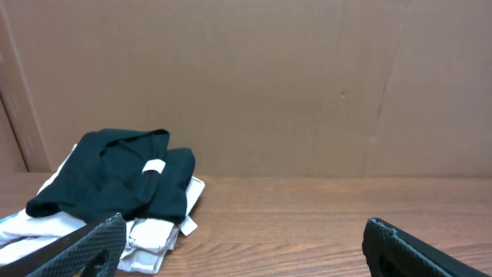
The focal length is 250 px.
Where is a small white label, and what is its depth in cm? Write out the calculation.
Location: (156, 165)
Opposite edges: (145, 165), (164, 166)
Span in pixels = sqrt((164 - 145)^2 + (166 - 165)^2) = 19 px
Physical span ≈ 3.2 cm
Distance = focal length * physical span / span in pixels = 250 * 3.2 / 19 = 42.1 cm
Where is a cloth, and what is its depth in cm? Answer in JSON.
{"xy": [101, 185], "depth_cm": 34.0}
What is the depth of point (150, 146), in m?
0.46
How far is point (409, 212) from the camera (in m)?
0.52
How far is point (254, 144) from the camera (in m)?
0.62
